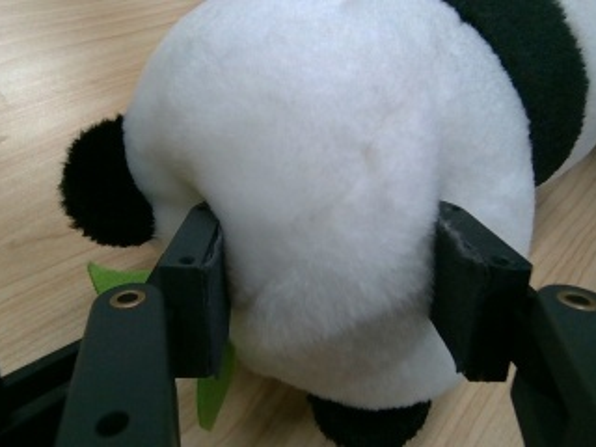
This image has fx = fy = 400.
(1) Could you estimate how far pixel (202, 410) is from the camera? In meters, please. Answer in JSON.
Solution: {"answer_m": 0.115}
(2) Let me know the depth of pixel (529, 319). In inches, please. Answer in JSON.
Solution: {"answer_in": 2.8}
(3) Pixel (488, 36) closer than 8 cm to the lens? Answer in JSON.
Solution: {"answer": false}
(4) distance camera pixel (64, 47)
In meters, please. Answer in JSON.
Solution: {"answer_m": 0.228}
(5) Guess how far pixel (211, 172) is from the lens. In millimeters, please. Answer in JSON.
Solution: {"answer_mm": 96}
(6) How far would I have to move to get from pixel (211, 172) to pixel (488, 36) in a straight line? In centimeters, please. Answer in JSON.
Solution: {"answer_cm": 9.0}
